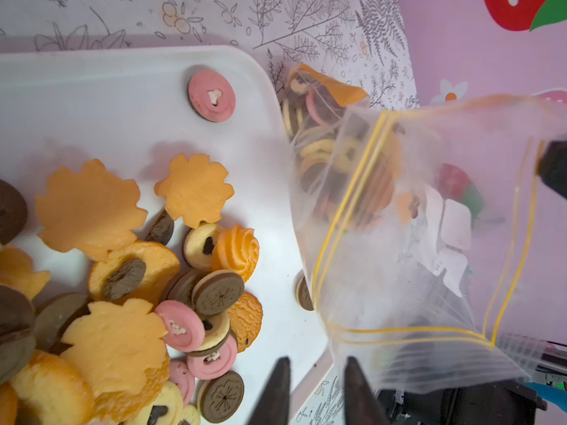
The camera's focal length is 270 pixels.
How far left or right of the fingertips is the white tray at 34,113?
(A) left 13.3cm (B) right 13.3cm
Answer: A
How far must the jaws travel forward to reach the level of the white tray at 34,113?
(A) 39.9cm (B) 12.6cm (C) 7.1cm (D) 22.5cm
Answer: C
Measure how far the white tray at 34,113 sits above or below the gripper's centerline in the wrist view.
(A) down 6.9cm (B) up 6.9cm
Answer: B
